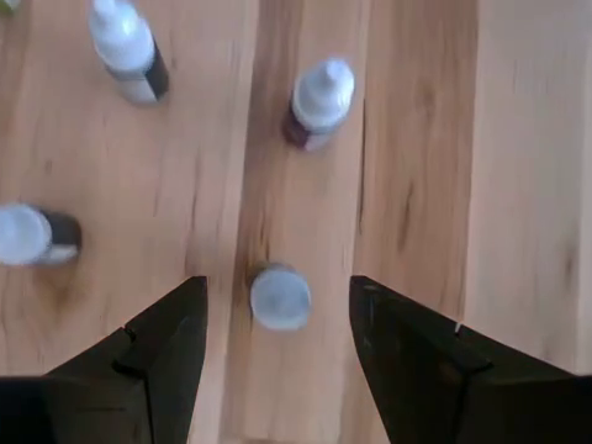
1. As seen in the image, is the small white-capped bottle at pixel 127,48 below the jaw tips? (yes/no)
no
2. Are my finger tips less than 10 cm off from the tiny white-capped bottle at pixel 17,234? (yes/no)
yes
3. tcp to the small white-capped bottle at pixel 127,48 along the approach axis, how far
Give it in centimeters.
3.1 cm
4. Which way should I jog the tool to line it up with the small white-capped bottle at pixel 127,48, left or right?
left
